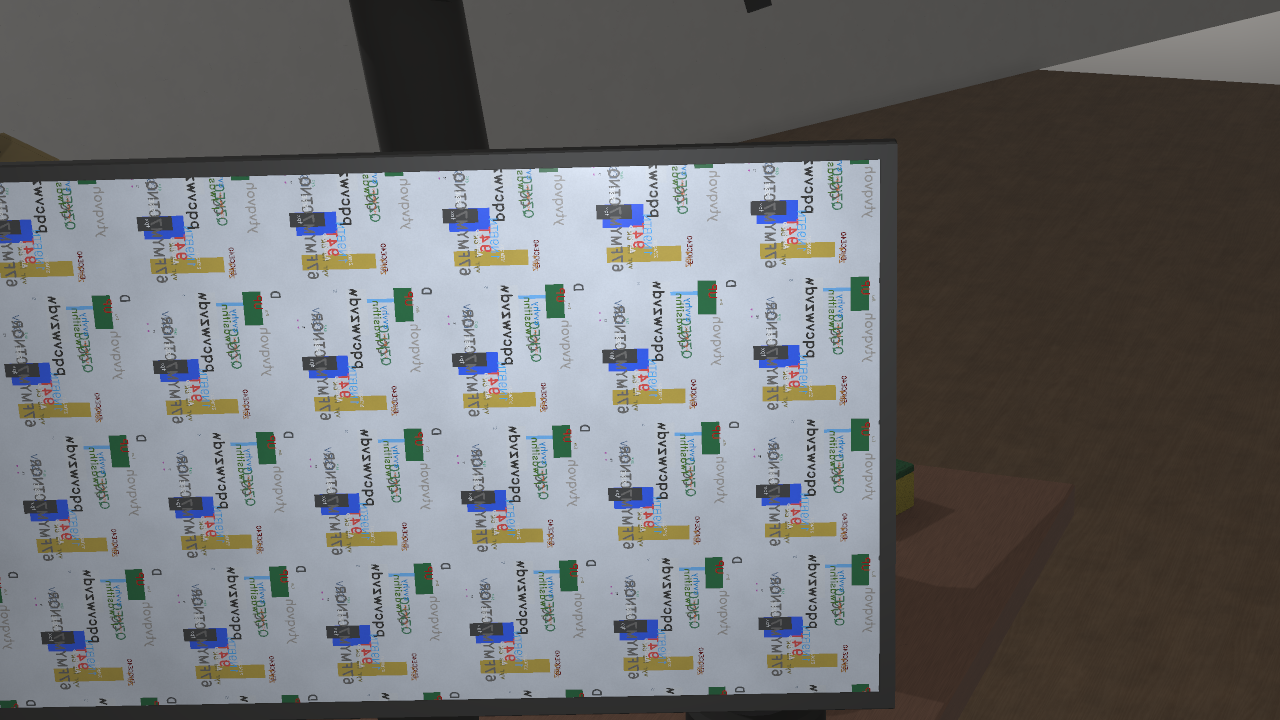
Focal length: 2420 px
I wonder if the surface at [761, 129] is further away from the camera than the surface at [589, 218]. Yes.
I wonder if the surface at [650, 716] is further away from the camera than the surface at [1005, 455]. No.
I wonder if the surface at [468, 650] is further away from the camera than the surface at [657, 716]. No.
